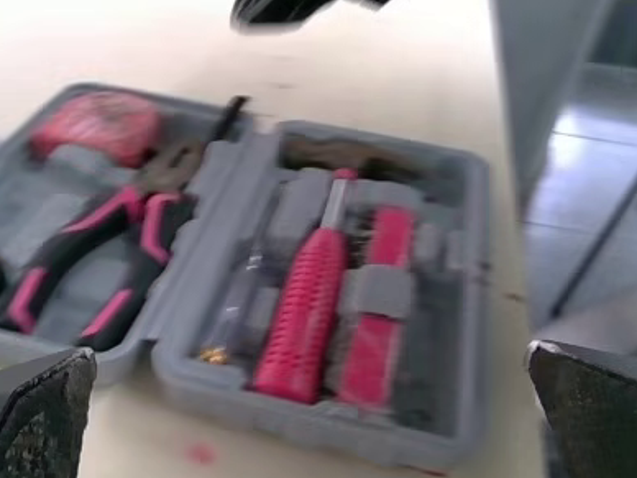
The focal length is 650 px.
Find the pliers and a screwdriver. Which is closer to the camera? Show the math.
Pliers: pixel (148, 207), depth ≈ 29.6 cm
Screwdriver: pixel (294, 352), depth ≈ 23.4 cm
Comparison: 23.4 < 29.6
Closer: screwdriver
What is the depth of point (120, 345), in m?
0.236
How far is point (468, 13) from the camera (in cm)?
53.2
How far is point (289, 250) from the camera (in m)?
0.287
